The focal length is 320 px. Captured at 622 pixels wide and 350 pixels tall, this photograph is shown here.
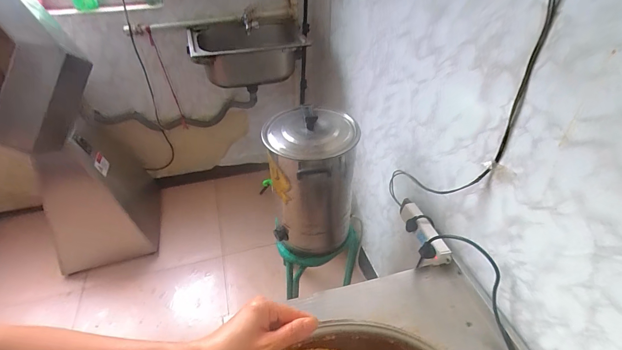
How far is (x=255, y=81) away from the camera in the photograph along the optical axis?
1.443m

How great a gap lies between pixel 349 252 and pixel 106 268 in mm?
1206

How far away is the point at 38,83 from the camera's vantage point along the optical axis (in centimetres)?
97.5

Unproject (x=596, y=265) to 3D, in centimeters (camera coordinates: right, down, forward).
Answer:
(42.7, 13.5, 47.3)

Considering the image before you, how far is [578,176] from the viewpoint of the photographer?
0.467m

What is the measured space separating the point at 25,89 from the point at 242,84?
78.0 centimetres

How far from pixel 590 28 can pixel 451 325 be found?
58.3 cm

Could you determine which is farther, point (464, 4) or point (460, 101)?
point (460, 101)

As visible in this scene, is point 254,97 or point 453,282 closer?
point 453,282

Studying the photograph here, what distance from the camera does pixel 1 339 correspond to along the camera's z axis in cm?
27.9

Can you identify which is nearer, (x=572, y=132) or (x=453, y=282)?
(x=572, y=132)

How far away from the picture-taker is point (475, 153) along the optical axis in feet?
2.103

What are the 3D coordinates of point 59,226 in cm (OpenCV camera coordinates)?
(-119.2, 24.2, 150.0)

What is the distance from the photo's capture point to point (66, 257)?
1.508 m

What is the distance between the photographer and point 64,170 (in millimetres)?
1450

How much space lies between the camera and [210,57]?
1.395 metres

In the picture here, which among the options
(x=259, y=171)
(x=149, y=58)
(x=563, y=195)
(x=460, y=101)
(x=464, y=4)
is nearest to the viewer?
(x=563, y=195)

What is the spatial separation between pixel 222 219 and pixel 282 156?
1143 millimetres

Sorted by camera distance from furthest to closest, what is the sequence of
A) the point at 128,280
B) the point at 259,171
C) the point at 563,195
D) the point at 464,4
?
the point at 259,171, the point at 128,280, the point at 464,4, the point at 563,195

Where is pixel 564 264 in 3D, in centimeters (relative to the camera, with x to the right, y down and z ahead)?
(42.0, 14.8, 52.4)

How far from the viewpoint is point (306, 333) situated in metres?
0.319

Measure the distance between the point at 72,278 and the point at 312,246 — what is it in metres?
1.275
